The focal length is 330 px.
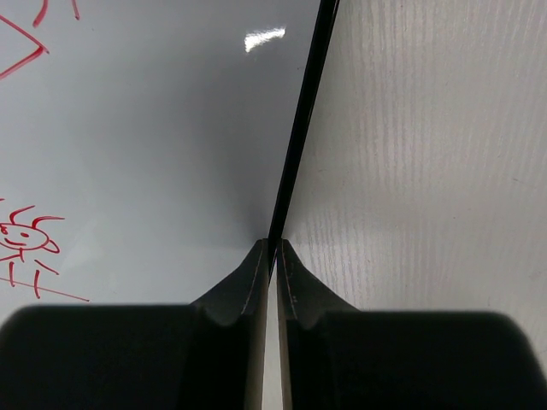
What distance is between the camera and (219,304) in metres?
0.08

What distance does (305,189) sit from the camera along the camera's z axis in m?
0.13

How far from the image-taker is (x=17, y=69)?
12.0cm

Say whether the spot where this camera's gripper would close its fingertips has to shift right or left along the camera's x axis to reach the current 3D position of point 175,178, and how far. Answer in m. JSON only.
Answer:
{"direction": "left", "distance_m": 0.041}

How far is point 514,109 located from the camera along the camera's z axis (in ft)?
0.37

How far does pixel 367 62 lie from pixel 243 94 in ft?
0.14

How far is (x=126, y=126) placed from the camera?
0.13m

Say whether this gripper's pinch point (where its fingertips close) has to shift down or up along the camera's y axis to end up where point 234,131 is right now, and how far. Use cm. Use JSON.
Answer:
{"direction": "up", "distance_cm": 4.6}

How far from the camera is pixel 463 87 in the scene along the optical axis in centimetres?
11.0

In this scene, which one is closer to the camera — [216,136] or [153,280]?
[216,136]

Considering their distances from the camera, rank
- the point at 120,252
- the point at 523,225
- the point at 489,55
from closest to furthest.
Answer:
the point at 489,55
the point at 523,225
the point at 120,252

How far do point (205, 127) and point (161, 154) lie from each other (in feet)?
0.07

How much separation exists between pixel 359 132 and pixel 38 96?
125 millimetres

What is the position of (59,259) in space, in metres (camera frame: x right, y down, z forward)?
(-0.110, 0.027, 0.163)

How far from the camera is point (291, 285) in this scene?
9.0 cm

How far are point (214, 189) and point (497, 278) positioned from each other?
0.440ft

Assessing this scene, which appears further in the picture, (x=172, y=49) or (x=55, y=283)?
(x=55, y=283)

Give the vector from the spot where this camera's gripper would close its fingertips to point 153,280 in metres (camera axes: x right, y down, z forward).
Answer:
(-0.062, 0.021, 0.018)

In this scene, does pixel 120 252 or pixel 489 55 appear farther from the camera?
pixel 120 252

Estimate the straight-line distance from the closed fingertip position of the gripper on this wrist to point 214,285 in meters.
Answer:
0.04

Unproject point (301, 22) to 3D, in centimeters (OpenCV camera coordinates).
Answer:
(0.8, -5.9, 10.5)

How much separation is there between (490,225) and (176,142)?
0.438 feet

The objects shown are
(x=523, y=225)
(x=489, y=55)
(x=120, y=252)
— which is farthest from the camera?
(x=120, y=252)

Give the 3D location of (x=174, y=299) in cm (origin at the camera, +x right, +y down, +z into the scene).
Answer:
(-5.4, 5.0, 17.3)

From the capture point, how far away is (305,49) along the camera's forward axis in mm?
109

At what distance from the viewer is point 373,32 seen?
104mm

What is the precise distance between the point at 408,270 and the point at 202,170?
10.3 centimetres
